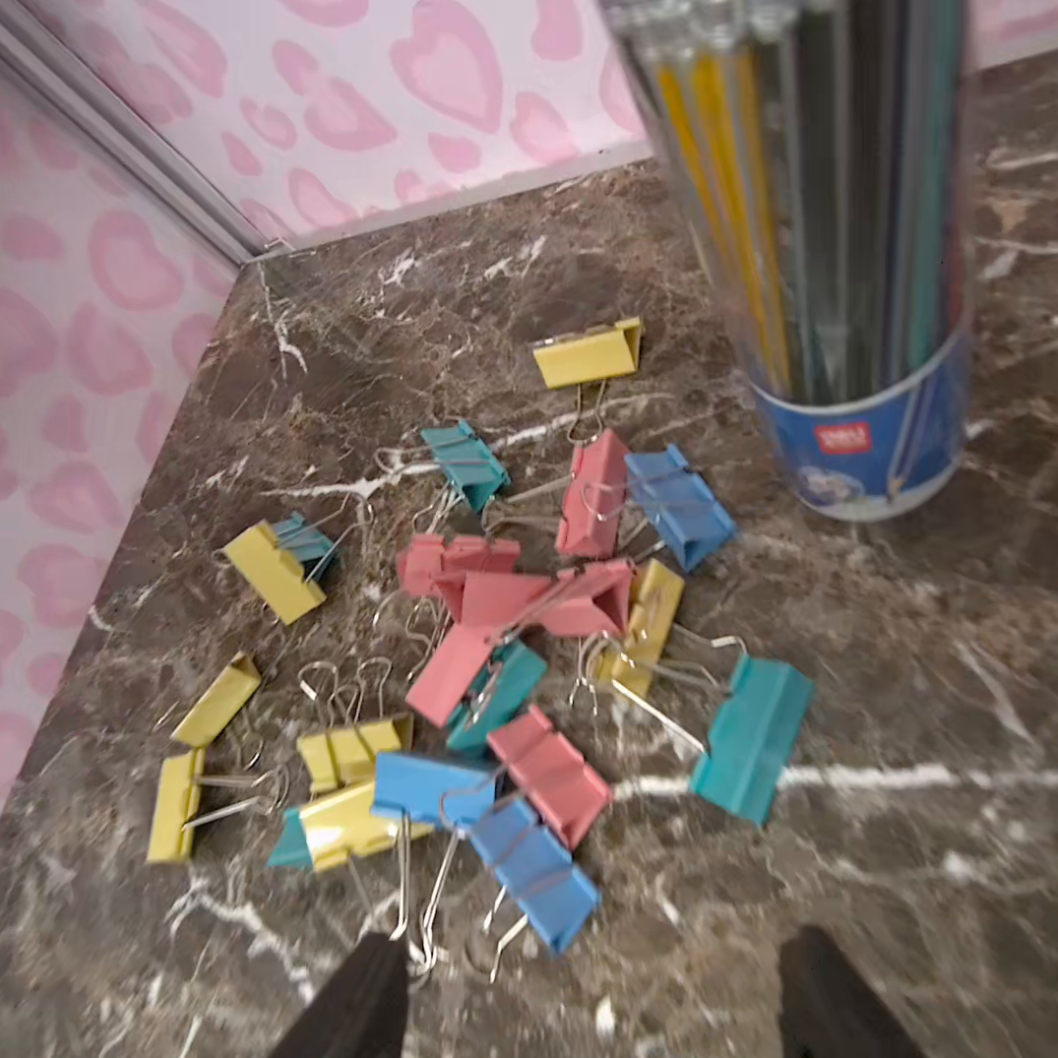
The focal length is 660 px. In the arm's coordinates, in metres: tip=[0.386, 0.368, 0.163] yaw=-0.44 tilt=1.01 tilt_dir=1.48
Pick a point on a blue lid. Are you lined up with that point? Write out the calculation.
Blue lid: at (870, 450)
Going straight down, the gripper lands at: (802, 959)
Offset right in the image ~ 0.049 m
Offset up in the image ~ 0.133 m
Image right, in the arm's axes = (cos(yaw), sin(yaw)) = (cos(-0.44), sin(-0.44)) = (0.905, -0.426)
Image up, in the arm's axes = (-sin(yaw), cos(yaw)) = (0.426, 0.905)
Move = offset right * image right + offset up * image up = 0.049 * (0.905, -0.426) + 0.133 * (0.426, 0.905) = (0.101, 0.099) m
Target = tip + move = (0.386, 0.368) + (0.101, 0.099) = (0.487, 0.467) m
Distance to move = sqrt(0.101**2 + 0.099**2) = 0.141 m
Lined up (within 0.02 m)? 0.141 >= 0.02, so no
